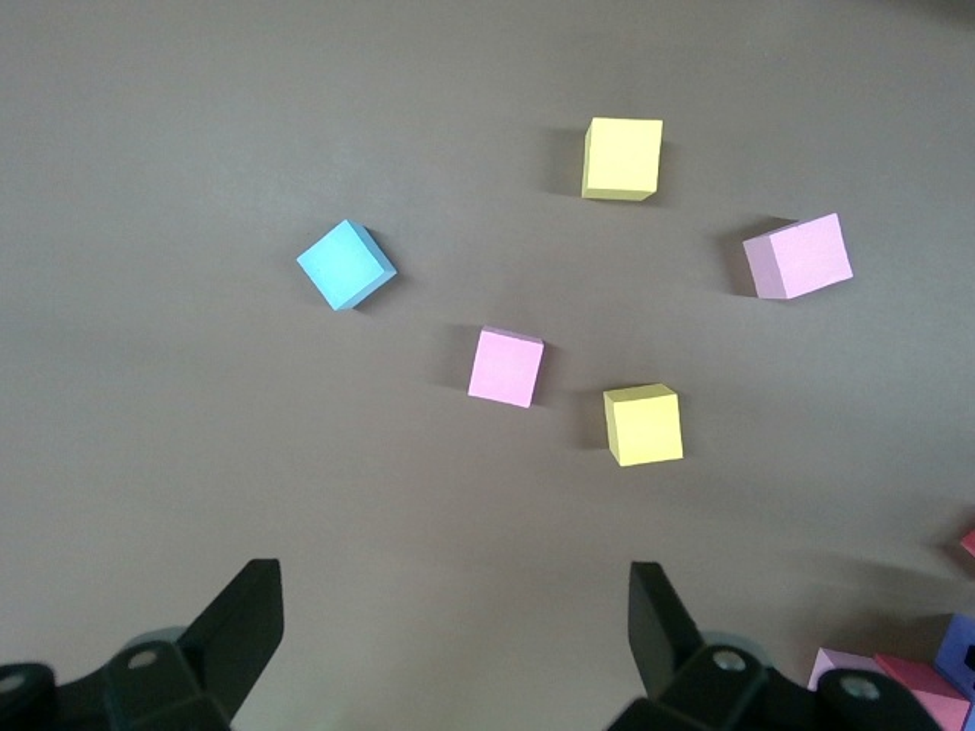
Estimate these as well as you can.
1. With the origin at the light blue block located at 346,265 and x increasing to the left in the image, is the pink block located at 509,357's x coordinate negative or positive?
Negative.
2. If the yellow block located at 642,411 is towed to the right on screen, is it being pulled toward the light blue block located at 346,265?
No.
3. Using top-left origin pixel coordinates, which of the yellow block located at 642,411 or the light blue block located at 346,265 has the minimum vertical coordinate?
The light blue block.
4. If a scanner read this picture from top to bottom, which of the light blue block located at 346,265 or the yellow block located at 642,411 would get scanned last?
The yellow block.
